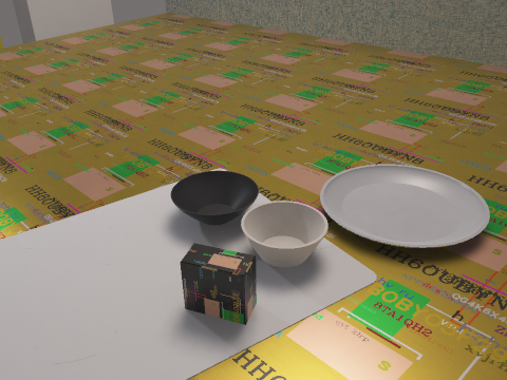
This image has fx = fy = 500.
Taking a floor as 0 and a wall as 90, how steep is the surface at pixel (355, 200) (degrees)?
about 0 deg
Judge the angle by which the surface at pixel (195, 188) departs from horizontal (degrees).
about 48 deg
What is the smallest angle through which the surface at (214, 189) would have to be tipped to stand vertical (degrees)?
about 45 deg
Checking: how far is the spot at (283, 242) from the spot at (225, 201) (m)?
about 0.11 m
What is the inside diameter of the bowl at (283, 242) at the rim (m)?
about 0.08 m
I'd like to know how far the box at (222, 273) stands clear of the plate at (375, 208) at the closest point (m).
about 0.14 m
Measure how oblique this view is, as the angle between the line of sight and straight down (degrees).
about 60 deg
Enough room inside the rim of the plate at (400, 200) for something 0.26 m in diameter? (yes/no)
no
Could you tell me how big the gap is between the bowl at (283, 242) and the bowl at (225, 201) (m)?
about 0.01 m
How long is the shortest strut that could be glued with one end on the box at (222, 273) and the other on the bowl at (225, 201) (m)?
about 0.08 m
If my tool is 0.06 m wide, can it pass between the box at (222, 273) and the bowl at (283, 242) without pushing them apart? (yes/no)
no
